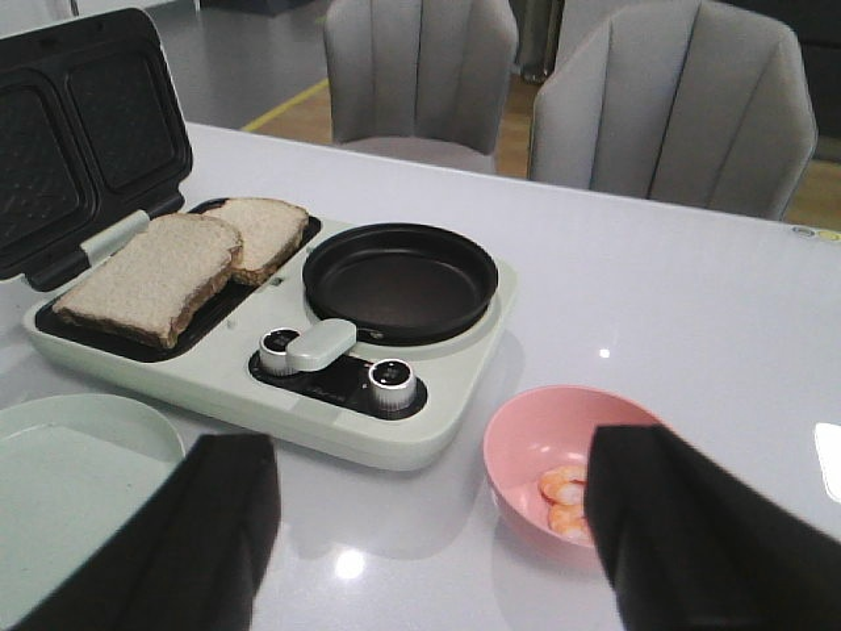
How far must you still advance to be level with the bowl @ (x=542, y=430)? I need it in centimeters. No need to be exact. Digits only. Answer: 29
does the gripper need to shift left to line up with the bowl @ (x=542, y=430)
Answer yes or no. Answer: No
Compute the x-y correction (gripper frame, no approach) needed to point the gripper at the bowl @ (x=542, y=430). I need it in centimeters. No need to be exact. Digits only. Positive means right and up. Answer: [8, -17]
